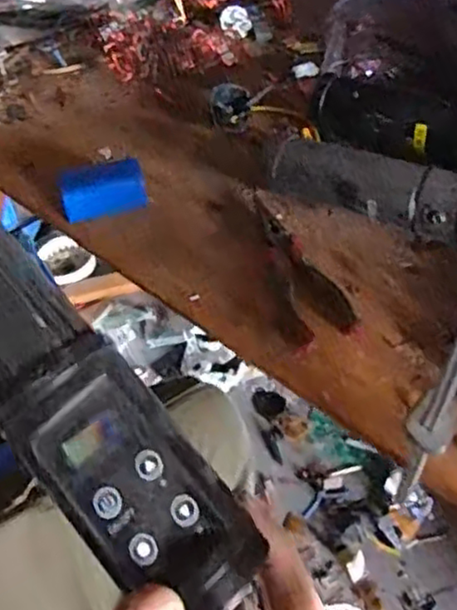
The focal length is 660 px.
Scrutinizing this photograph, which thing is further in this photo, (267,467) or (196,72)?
(267,467)

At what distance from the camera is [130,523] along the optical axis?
0.792ft

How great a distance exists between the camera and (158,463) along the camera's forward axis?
24.5 cm

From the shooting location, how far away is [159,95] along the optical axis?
63.7cm

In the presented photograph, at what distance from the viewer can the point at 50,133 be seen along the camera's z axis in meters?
0.64

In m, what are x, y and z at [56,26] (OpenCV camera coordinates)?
(-0.199, -0.320, 0.731)

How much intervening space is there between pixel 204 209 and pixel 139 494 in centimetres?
35.9

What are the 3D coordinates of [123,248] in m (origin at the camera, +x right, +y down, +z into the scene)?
(-0.086, -0.047, 0.548)

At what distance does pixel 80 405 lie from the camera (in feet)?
0.80

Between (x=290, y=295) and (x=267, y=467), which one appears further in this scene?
(x=267, y=467)

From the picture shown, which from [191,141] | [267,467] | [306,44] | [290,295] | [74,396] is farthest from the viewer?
[267,467]

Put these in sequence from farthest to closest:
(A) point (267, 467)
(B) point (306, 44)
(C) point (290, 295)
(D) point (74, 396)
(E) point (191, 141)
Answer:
(A) point (267, 467), (B) point (306, 44), (E) point (191, 141), (C) point (290, 295), (D) point (74, 396)

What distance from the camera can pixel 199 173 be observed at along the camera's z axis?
594 mm

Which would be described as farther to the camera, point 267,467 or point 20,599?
point 267,467

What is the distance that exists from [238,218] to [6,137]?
26.0 cm

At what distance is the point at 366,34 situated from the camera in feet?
2.10

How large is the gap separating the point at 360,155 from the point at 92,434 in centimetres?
34.8

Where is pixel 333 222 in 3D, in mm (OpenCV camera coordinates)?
(86, -68, 535)

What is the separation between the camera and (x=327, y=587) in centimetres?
107.6

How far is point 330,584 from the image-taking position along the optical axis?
1.08m

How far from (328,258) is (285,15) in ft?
1.18

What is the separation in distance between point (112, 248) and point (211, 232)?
3.24 inches

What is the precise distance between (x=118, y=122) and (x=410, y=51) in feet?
1.00
